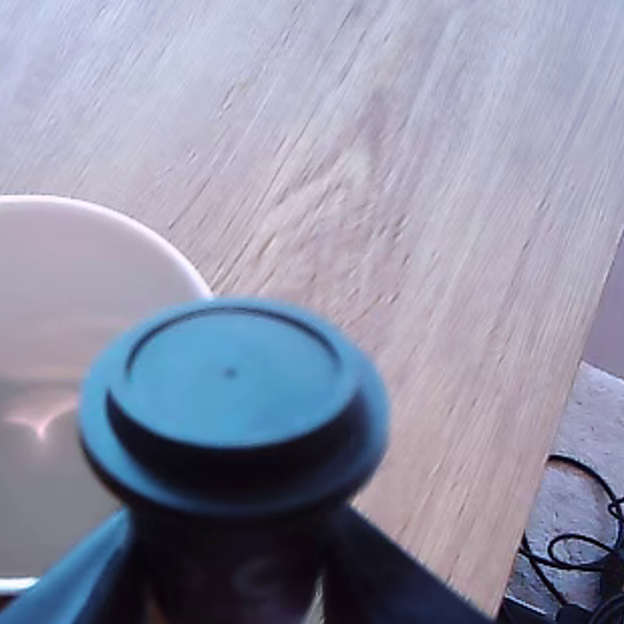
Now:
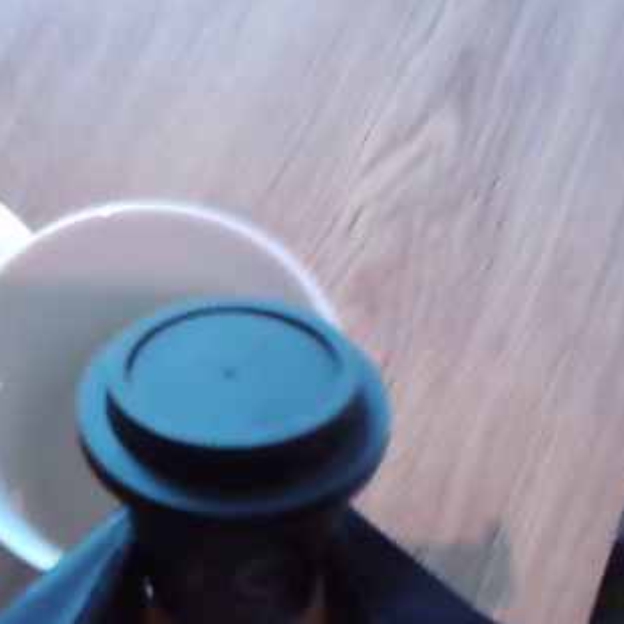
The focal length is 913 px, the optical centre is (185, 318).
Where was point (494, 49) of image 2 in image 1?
[405, 92]
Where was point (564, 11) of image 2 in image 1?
[473, 60]
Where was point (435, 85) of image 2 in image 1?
[348, 123]
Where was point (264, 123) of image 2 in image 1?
[178, 151]
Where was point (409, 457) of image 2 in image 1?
hidden
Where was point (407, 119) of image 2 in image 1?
[319, 154]
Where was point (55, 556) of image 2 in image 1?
out of view
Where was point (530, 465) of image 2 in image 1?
[429, 497]
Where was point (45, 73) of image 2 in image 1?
out of view
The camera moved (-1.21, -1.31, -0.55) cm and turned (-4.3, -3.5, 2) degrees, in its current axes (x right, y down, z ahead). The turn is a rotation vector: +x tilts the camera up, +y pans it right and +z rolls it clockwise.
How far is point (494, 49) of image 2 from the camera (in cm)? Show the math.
Match in image 1: (405, 92)
Lens distortion: small
Corrected for the turn = (405, 92) rotated by (4.3, 3.5, -2) degrees = (461, 4)
Shift in y = 4 - 49 = -45 px
Pixels from centre = 4 - 318 = -314 px
Depth = (focal length * move down - pixels from centre * move ahead) / shift = (913 * (-1.31) - (-314) * (-0.55)) / (-45) = (-1196.03 - 172.7) / (-45) = -1368.73 / (-45) = 30.4 cm
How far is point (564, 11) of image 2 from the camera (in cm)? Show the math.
Match in image 1: (473, 60)
Lens distortion: small
Corrected for the turn = (473, 60) rotated by (4.3, 3.5, -2) degrees = (533, -34)
Shift in y = -34 - 11 = -45 px
Pixels from centre = -34 - 318 = -352 px
Depth = (focal length * move down - pixels from centre * move ahead) / shift = (913 * (-1.31) - (-352) * (-0.55)) / (-45) = (-1196.03 - 193.6) / (-45) = -1389.63 / (-45) = 30.9 cm
